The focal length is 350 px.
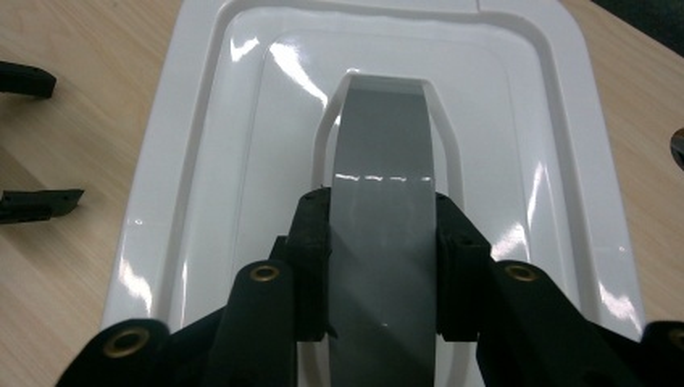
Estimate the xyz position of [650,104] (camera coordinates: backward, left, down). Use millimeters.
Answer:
(-303, -270, -78)

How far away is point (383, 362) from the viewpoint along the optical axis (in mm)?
74

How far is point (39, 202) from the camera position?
215 mm

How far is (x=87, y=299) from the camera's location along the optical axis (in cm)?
22.7

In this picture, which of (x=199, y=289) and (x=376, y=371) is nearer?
(x=376, y=371)

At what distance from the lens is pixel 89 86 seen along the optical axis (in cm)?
27.1

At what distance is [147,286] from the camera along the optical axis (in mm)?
91

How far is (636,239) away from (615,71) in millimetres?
152

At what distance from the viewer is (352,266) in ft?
0.248

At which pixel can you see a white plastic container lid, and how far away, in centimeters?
[210, 162], 11.6 centimeters

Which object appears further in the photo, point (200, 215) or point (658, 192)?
point (658, 192)

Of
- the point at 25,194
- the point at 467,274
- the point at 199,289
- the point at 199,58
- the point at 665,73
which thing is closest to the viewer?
the point at 467,274

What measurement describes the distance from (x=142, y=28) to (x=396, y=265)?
1.040 feet

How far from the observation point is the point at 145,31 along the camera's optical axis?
0.289 m

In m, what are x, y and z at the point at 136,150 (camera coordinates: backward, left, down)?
(-0.258, 0.152, -0.031)

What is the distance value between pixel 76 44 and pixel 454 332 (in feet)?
1.146

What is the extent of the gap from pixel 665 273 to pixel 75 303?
41.5 centimetres

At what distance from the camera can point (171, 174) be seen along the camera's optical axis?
10.1 centimetres
